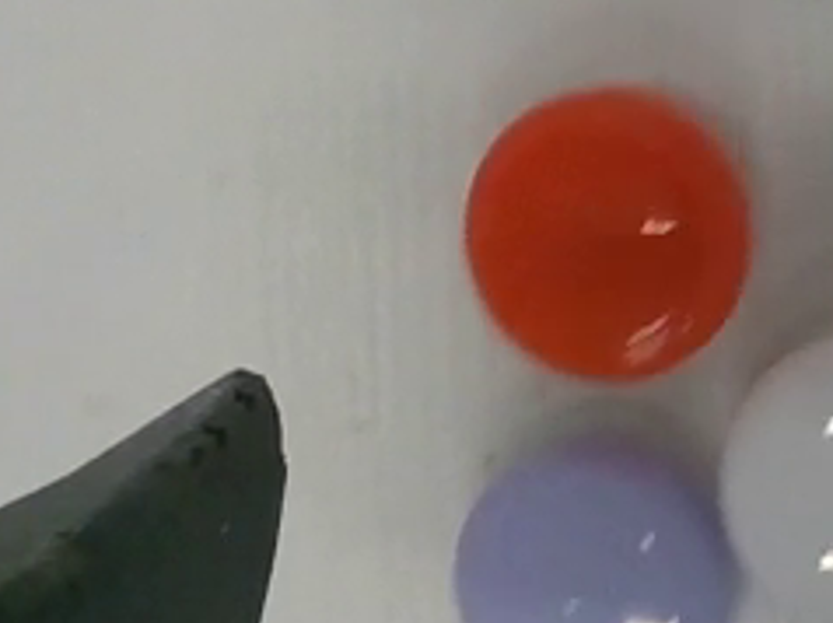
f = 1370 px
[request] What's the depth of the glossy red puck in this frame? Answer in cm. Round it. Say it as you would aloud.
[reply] twenty-two centimetres
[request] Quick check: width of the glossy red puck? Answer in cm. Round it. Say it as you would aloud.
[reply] five centimetres
